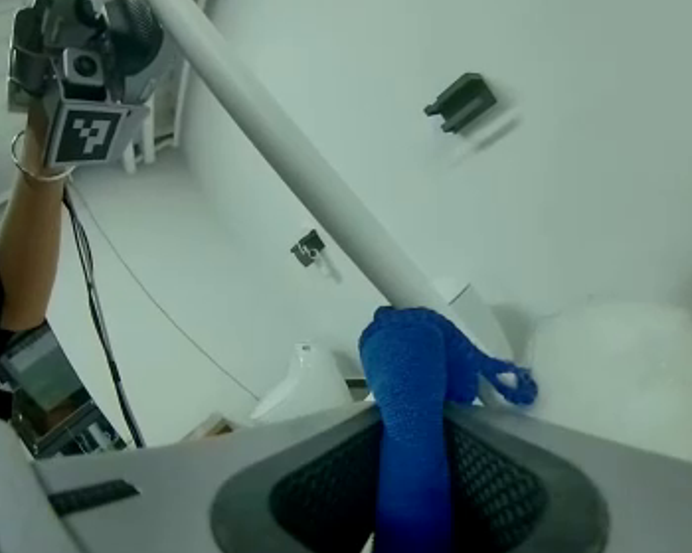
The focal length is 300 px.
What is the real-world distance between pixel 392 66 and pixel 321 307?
152.0cm

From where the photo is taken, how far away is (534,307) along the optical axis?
0.911 m

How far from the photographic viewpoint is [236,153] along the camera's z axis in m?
1.827

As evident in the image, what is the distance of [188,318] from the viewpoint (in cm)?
228.0

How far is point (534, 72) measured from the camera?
56.3 centimetres

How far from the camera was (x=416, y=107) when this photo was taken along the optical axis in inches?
34.17

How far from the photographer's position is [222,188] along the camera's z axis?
2.212 m

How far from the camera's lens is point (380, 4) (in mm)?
753

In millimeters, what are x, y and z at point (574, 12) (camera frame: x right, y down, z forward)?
(503, -637, 414)

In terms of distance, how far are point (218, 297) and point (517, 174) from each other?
2299mm

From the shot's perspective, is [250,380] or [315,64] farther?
[250,380]

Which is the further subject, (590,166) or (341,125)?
(341,125)

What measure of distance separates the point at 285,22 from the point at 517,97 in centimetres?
104.4

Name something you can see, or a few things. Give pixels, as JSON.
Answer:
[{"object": "blue cloth", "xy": [412, 364]}]

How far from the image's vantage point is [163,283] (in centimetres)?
226.8

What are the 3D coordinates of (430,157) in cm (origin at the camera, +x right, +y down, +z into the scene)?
(27.1, -40.5, 92.3)

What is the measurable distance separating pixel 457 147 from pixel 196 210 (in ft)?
7.696

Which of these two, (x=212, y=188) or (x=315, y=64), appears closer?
(x=315, y=64)
